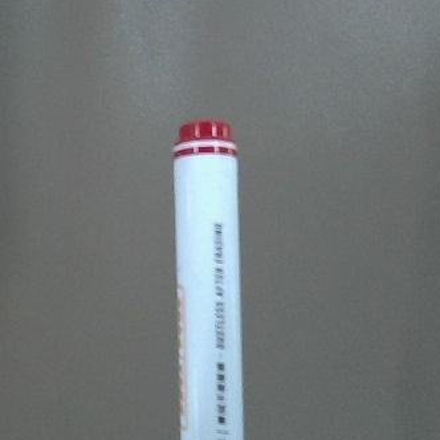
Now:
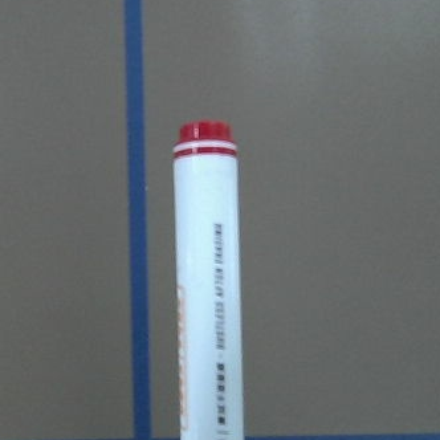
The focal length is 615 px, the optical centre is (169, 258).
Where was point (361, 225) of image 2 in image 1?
hidden
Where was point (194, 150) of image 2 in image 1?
moved
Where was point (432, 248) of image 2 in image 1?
[302, 400]
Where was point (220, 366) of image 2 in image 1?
moved
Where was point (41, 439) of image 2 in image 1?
out of view
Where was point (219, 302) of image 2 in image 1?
moved
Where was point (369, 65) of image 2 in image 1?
[251, 172]
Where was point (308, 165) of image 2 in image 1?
[164, 285]
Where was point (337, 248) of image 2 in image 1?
hidden
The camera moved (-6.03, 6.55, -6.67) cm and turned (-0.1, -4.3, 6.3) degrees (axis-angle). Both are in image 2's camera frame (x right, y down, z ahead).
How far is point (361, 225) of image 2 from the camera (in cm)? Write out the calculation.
Same point in image 1: hidden, so can't triangulate
Depth by eye ≈ 36.0 cm
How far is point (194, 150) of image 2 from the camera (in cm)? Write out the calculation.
Same point in image 1: it moved, so can't triangulate
Depth by eye ≈ 14.1 cm
